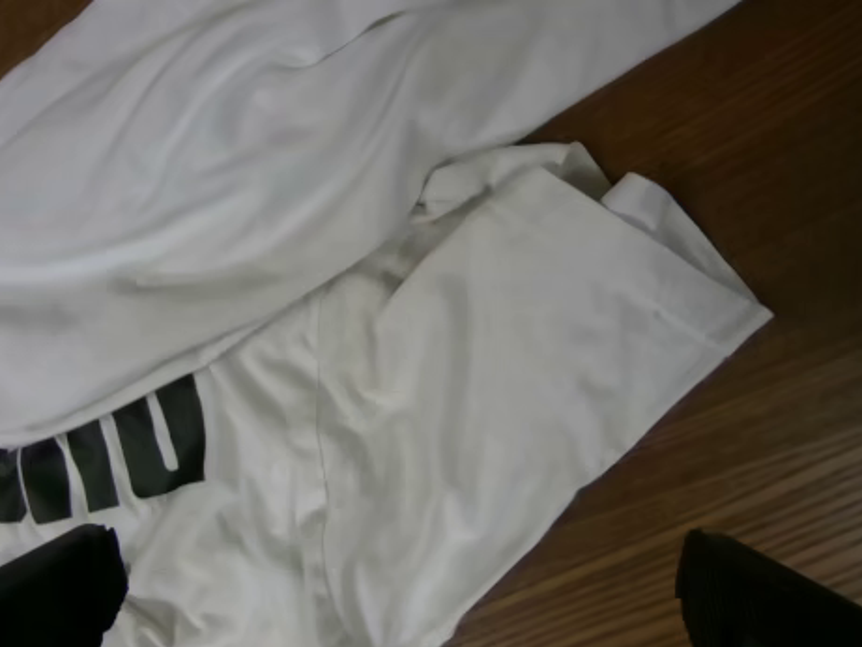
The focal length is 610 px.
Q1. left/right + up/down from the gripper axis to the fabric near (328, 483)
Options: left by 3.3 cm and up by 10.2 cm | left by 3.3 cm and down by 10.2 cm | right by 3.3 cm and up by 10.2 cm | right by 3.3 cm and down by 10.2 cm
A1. left by 3.3 cm and down by 10.2 cm

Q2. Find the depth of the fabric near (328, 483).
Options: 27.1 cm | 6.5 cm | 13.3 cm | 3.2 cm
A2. 27.1 cm

